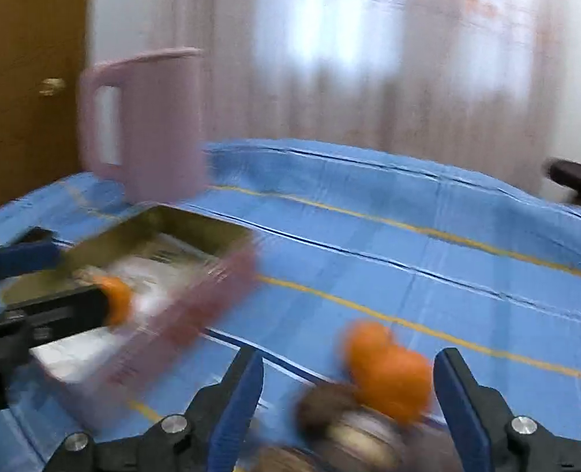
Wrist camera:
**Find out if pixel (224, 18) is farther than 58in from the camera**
no

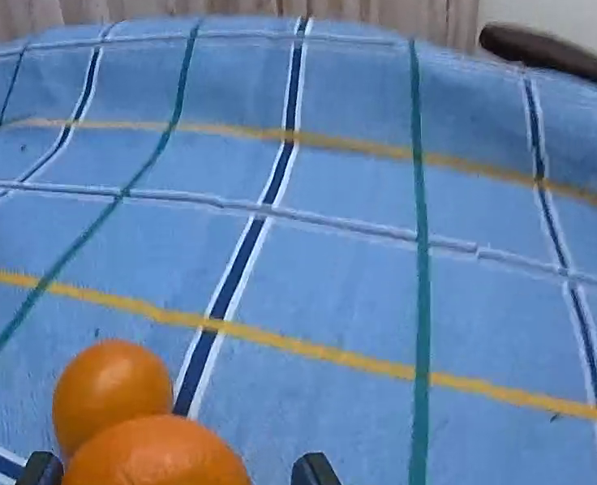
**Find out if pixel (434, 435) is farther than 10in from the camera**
no

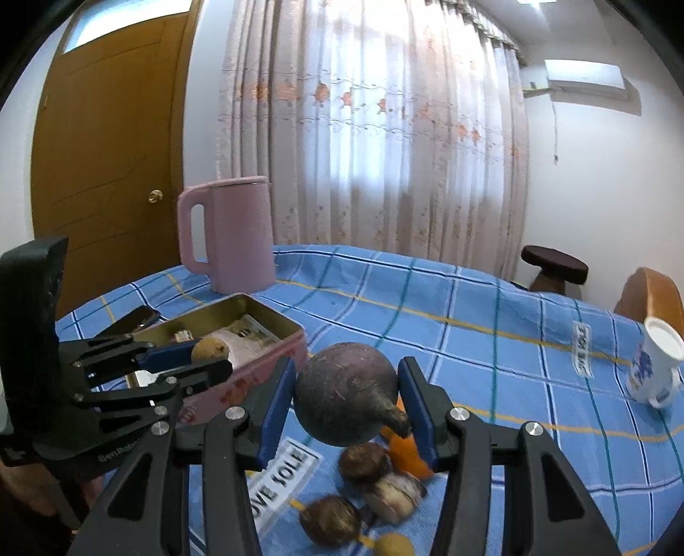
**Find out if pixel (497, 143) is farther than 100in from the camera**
no

